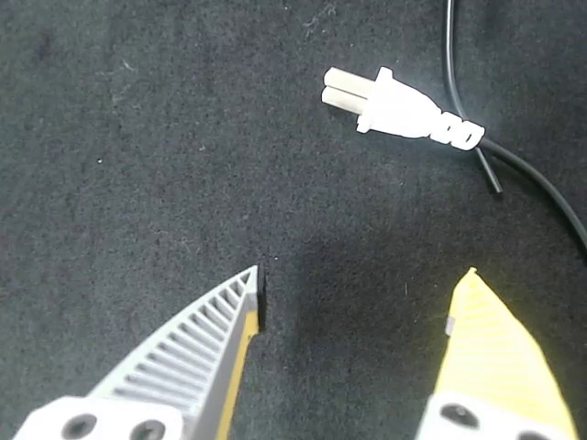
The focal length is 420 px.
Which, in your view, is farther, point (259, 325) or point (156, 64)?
point (156, 64)

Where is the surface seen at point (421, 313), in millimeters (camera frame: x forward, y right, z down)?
(145, 48, 34)

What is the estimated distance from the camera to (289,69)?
0.504 ft

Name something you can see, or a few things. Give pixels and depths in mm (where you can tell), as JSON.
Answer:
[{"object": "black cable", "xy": [555, 192]}, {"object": "two-prong plug", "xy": [394, 104], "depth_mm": 134}]

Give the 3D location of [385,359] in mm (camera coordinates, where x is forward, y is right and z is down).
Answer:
(145, 35, 50)

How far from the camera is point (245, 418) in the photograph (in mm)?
147

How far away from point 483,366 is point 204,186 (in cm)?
10.5

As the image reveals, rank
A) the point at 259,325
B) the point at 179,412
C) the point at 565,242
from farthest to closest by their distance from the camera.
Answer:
the point at 565,242
the point at 259,325
the point at 179,412

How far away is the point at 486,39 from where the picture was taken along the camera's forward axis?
0.489 feet

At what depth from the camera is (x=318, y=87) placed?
15.2 centimetres

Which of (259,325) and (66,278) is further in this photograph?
(66,278)

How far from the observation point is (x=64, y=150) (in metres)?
0.16

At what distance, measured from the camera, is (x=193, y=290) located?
0.15 meters

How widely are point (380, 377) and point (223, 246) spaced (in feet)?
0.23

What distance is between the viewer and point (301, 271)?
149 mm

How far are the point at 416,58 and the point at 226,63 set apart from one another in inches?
2.73

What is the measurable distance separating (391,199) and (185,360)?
0.09 m

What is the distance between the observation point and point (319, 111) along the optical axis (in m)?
0.15
